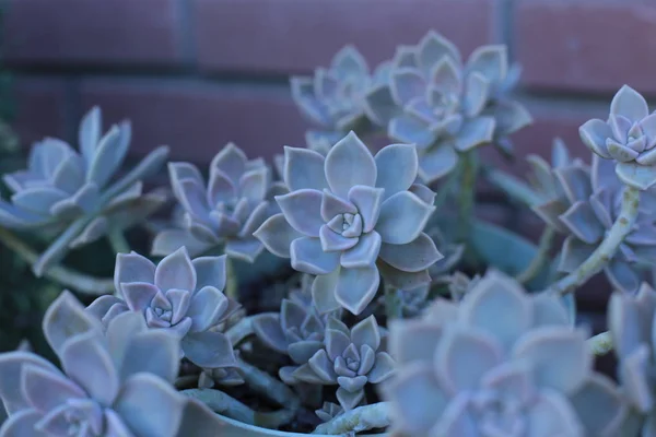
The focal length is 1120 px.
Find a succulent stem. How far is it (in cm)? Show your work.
Position in the image: (238, 409)
Edges: (180, 391), (289, 422)
Apparent size = sqrt((289 - 180)^2 + (422 - 391)^2) = 113 px
Physical size: about 4.8 cm
Depth = focal length * physical size / apparent size = 1120 * 4.8 / 113 = 47.6 cm
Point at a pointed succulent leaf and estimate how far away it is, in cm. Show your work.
Position in the image: (557, 357)
Edges: (524, 337), (586, 375)
Apparent size = sqrt((586 - 524)^2 + (375 - 337)^2) = 73 px
Physical size: about 2.4 cm
Depth = focal length * physical size / apparent size = 1120 * 2.4 / 73 = 36.8 cm
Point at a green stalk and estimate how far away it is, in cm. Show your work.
Position in the image: (605, 245)
Edges: (564, 294), (639, 190)
Apparent size = sqrt((639 - 564)^2 + (294 - 190)^2) = 128 px
Physical size: about 5.9 cm
Depth = focal length * physical size / apparent size = 1120 * 5.9 / 128 = 51.6 cm
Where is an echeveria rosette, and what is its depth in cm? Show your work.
Position in the image: (352, 222)
Edges: (293, 148), (407, 287)
Apparent size = sqrt((407 - 293)^2 + (287 - 148)^2) = 180 px
Physical size: about 7.6 cm
Depth = focal length * physical size / apparent size = 1120 * 7.6 / 180 = 47.3 cm
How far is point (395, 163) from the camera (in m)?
0.478
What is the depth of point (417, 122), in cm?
58.1
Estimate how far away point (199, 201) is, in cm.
54.9
